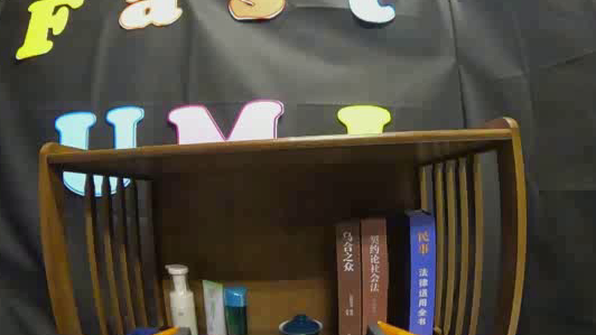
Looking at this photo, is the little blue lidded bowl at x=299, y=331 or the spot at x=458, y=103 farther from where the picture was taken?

the spot at x=458, y=103

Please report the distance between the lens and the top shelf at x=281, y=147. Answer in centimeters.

37.1 cm

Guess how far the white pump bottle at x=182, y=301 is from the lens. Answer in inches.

22.4 in

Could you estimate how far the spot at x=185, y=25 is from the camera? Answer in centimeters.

113.2 cm

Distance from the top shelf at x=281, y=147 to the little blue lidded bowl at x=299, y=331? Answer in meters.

0.389 m

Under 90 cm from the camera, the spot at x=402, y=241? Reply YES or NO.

YES

